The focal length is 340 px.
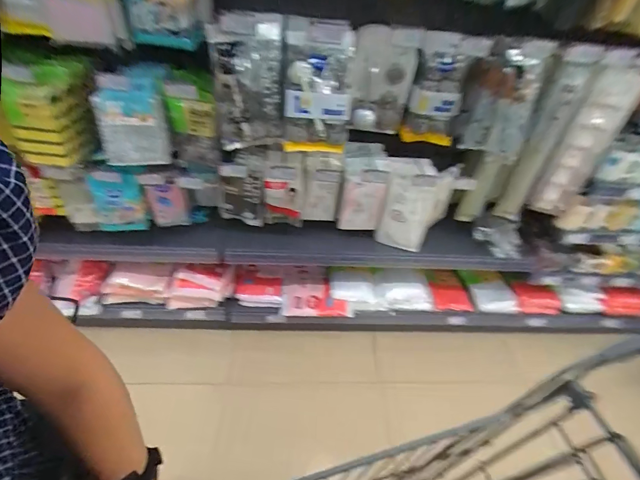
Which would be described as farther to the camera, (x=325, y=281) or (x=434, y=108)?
(x=325, y=281)

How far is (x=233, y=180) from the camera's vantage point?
1.116 meters

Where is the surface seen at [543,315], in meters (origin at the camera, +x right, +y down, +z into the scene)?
(0.925, 0.311, 1.420)

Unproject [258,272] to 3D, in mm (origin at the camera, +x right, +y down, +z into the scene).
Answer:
(-260, 136, 1455)

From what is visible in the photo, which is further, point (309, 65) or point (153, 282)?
point (153, 282)

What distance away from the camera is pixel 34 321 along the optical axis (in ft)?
0.872

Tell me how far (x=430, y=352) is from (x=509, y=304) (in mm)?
388

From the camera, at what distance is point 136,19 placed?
0.795m

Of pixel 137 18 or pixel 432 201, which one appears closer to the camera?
pixel 137 18

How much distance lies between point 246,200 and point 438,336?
103.0 cm

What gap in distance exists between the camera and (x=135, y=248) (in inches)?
47.35

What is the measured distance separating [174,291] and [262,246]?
0.390 metres

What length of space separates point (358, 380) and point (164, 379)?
0.748m

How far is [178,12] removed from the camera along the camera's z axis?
2.410ft

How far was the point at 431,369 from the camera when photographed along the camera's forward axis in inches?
55.57

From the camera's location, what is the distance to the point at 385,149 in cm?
121.4

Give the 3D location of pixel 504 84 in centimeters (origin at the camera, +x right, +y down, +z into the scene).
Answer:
(49.0, -41.2, 91.2)

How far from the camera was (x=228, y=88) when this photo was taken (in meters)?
0.856

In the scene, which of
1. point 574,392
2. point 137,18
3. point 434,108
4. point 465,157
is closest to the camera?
point 574,392

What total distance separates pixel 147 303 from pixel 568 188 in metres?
1.528

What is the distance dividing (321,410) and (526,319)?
3.067 ft

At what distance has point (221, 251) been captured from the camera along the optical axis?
3.948 feet

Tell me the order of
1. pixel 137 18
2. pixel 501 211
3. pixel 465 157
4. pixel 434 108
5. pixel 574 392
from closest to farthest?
pixel 574 392, pixel 137 18, pixel 434 108, pixel 465 157, pixel 501 211
